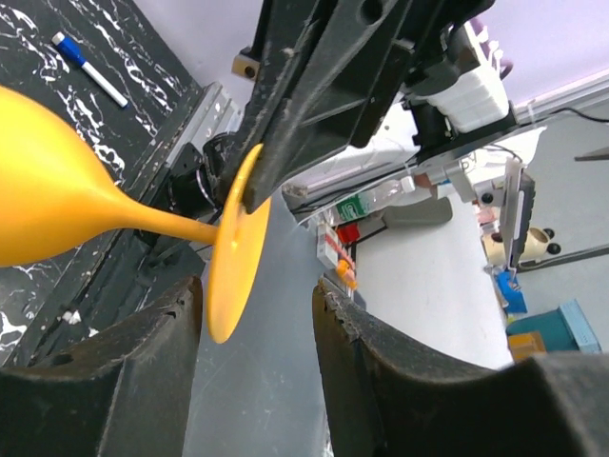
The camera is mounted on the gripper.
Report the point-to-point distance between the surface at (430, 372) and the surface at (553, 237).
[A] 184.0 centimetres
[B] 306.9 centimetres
[B]
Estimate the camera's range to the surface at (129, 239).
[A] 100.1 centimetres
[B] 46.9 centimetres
[B]
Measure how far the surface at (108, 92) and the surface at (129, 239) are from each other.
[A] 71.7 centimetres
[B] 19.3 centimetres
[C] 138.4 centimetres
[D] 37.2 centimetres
[B]
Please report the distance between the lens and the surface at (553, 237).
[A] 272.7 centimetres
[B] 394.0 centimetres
[A]
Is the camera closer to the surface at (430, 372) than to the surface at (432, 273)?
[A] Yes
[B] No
[A]
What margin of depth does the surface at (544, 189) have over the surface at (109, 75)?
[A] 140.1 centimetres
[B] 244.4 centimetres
[B]
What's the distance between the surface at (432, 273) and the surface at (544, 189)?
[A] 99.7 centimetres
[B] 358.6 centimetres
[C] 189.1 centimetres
[A]
